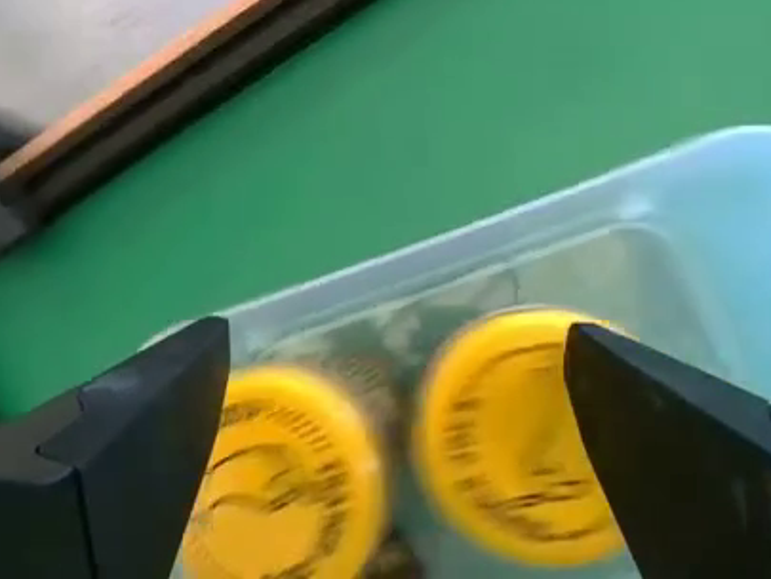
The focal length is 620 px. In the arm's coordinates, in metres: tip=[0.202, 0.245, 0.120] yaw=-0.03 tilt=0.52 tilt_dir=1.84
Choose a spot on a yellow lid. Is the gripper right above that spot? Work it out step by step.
Yellow lid: at (501, 458)
Spot straight below the gripper: (424, 341)
Gap right in the picture ≈ 0.019 m
Gap up in the picture ≈ -0.020 m
Picture right, in the arm's axes = (cos(yaw), sin(yaw)) = (cos(-0.03), sin(-0.03)) = (1.000, -0.030)
Picture up, in the arm's axes = (-sin(yaw), cos(yaw)) = (0.030, 1.000)
Move = gap right × picture right + gap up × picture up = 0.019 × (1.000, -0.030) + (-0.020) × (0.030, 1.000) = (0.018, -0.021) m
Target = tip + move = (0.202, 0.245) + (0.018, -0.021) = (0.220, 0.224) m
Distance to move = √(0.018² + (-0.021)²) = 0.028 m
Lined up (within 0.02 m)? 0.028 ≥ 0.02, so no
